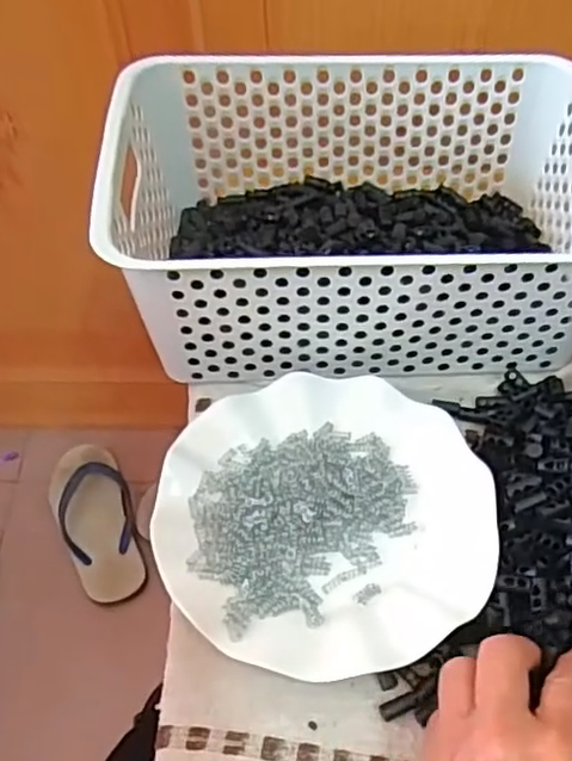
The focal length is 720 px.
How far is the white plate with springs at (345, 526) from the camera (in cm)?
40.5
